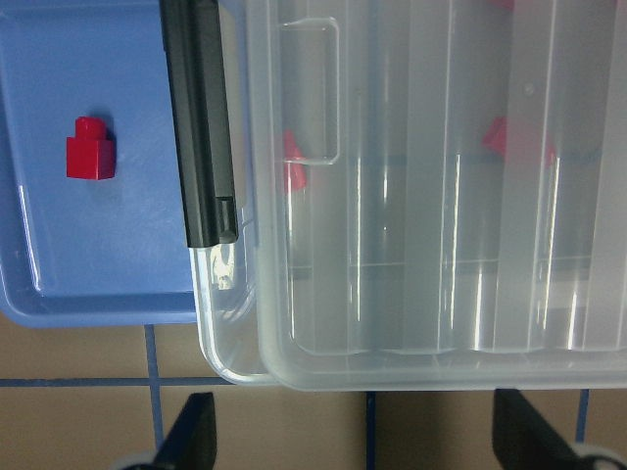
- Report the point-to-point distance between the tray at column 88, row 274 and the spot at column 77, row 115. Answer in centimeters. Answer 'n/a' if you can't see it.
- I get 16.0 centimeters.
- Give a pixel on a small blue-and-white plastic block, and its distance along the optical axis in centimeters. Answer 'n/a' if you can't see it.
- n/a
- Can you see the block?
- Yes.
